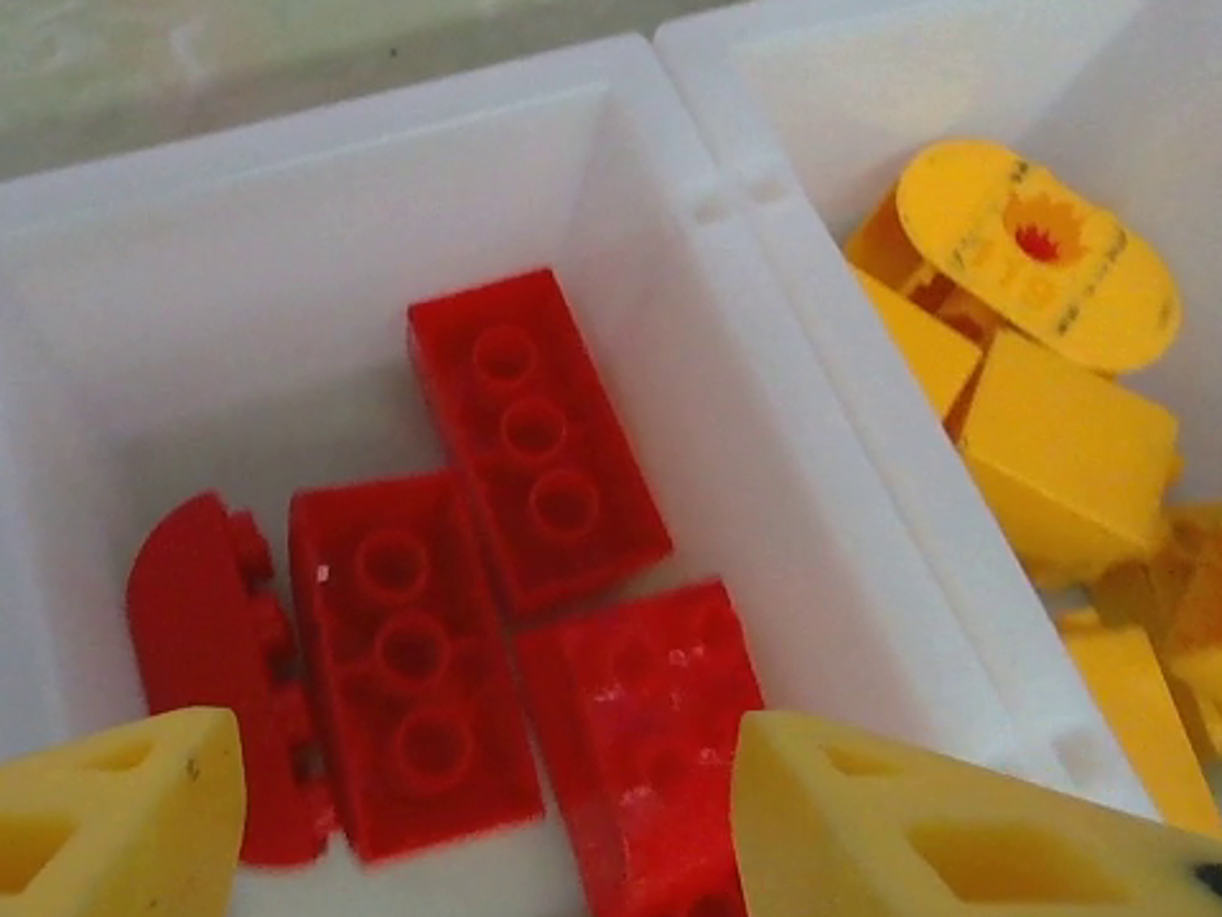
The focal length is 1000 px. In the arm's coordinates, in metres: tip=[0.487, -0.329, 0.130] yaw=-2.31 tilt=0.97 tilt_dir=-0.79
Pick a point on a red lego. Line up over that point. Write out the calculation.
Red lego: pixel (563, 510)
Where the gripper would land: (452, 771)
Gap right in the picture ≈ 0.021 m
Gap up in the picture ≈ 0.047 m
Picture right, in the arm's axes = (cos(yaw), sin(yaw)) = (cos(-2.31), sin(-2.31)) = (-0.674, -0.739)
Picture up, in the arm's axes = (-sin(yaw), cos(yaw)) = (0.739, -0.674)
Move = gap right * picture right + gap up * picture up = 0.021 * (-0.674, -0.739) + 0.047 * (0.739, -0.674) = (0.021, -0.047) m
New position = tip + move = (0.487, -0.329) + (0.021, -0.047) = (0.508, -0.376) m
Distance to move = sqrt(0.021^2 + (-0.047)^2) = 0.051 m
Lined up before the move (within 0.02 m)? 0.051 >= 0.02, so no
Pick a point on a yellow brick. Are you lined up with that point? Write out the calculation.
Yellow brick: pixel (1118, 663)
Where the gripper would land: (452, 771)
Gap right in the picture ≈ 0.116 m
Gap up in the picture ≈ 0.019 m
Picture right, in the arm's axes = (cos(yaw), sin(yaw)) = (cos(-2.31), sin(-2.31)) = (-0.674, -0.739)
Picture up, in the arm's axes = (-sin(yaw), cos(yaw)) = (0.739, -0.674)
Move = gap right * picture right + gap up * picture up = 0.116 * (-0.674, -0.739) + 0.019 * (0.739, -0.674) = (-0.064, -0.099) m
New position = tip + move = (0.487, -0.329) + (-0.064, -0.099) = (0.423, -0.428) m
Distance to move = sqrt((-0.064)^2 + (-0.099)^2) = 0.118 m
Lined up (within 0.02 m)? 0.118 >= 0.02, so no
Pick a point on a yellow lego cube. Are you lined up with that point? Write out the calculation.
Yellow lego cube: pixel (1067, 454)
Where the gripper would land: (452, 771)
Gap right in the picture ≈ 0.115 m
Gap up in the picture ≈ 0.058 m
Picture right, in the arm's axes = (cos(yaw), sin(yaw)) = (cos(-2.31), sin(-2.31)) = (-0.674, -0.739)
Picture up, in the arm's axes = (-sin(yaw), cos(yaw)) = (0.739, -0.674)
Move = gap right * picture right + gap up * picture up = 0.115 * (-0.674, -0.739) + 0.058 * (0.739, -0.674) = (-0.035, -0.124) m
New position = tip + move = (0.487, -0.329) + (-0.035, -0.124) = (0.452, -0.453) m
Distance to move = sqrt((-0.035)^2 + (-0.124)^2) = 0.129 m
Lined up (within 0.02 m)? 0.129 >= 0.02, so no
